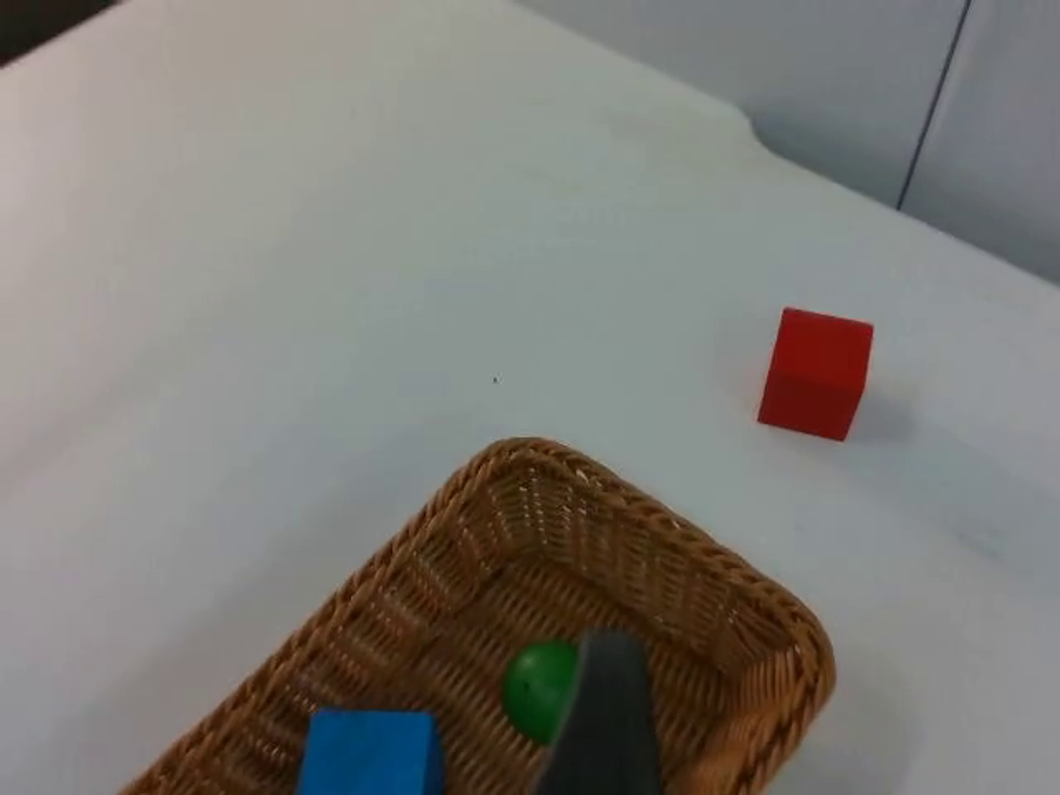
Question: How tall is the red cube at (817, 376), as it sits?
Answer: 49mm

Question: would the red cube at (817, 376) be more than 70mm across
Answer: no

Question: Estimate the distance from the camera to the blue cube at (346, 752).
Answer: 402mm

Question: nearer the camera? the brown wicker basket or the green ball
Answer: the green ball

